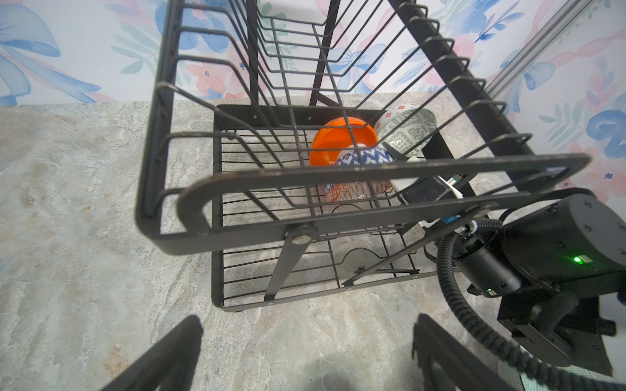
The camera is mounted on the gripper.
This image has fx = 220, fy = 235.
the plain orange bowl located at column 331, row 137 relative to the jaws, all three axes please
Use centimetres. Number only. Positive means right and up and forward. 4.0, 1.9, 27.1
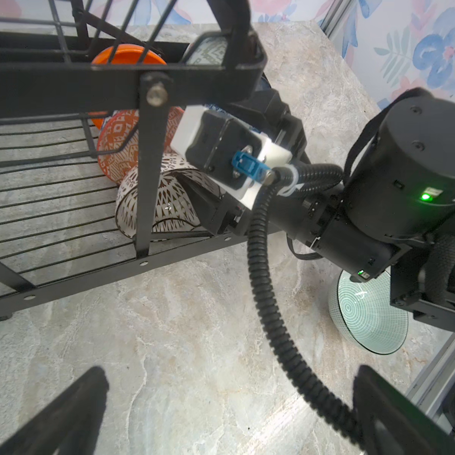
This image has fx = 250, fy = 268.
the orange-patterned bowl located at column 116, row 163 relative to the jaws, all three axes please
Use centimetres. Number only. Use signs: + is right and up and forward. -13.0, 2.2, 24.0
